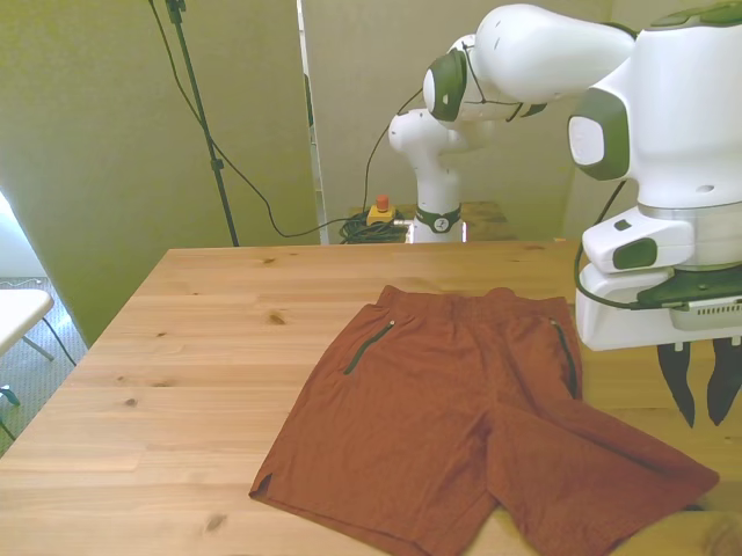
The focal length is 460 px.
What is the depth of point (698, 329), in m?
0.382
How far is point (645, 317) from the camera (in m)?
0.389
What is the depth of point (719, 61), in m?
0.297
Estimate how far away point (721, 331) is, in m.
0.380
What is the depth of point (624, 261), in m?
0.362
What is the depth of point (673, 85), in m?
0.316
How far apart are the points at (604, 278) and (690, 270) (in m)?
0.062
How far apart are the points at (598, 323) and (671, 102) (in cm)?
18.1
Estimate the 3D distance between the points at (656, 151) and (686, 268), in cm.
9.7
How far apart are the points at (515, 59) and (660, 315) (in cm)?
35.6
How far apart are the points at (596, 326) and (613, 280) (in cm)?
4.6
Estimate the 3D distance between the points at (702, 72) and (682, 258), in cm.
13.0
